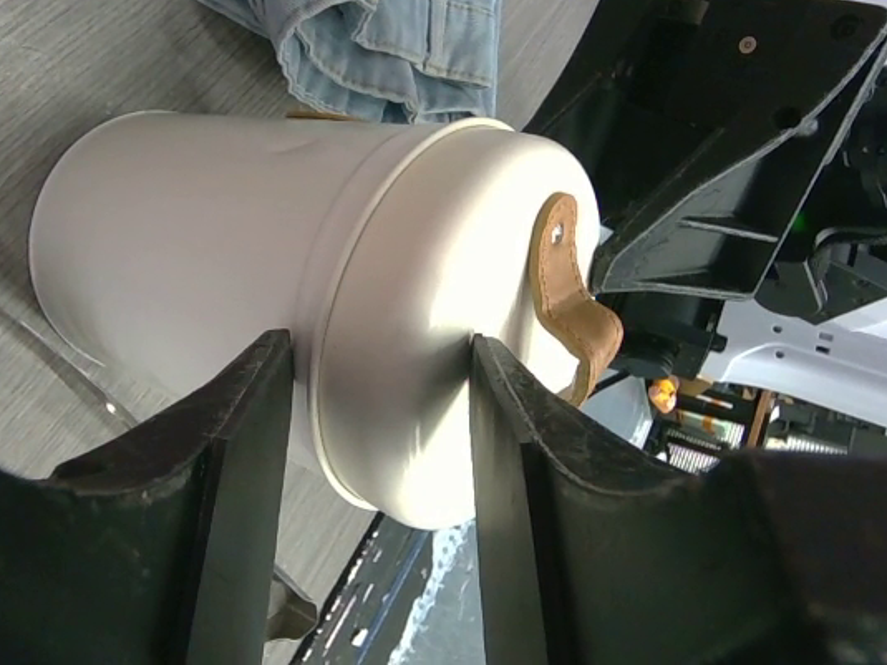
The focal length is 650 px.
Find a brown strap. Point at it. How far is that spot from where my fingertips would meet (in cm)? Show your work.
Where the fingertips would meet: at (374, 344), depth ≈ 14.9 cm
Brown strap: at (569, 292), depth ≈ 16.0 cm
Ahead = object depth - fingertip depth = 16.0 - 14.9 = 1.1 cm
Right of the fingertips ≈ 4.8 cm
Down from the fingertips ≈ -1.1 cm
Distance = √(ahead² + right² + down²) = √(1.1² + 4.8² + (-1.1)²) = 5.0 cm
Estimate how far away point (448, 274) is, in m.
0.134
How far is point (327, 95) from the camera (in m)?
0.300
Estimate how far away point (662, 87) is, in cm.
25.1
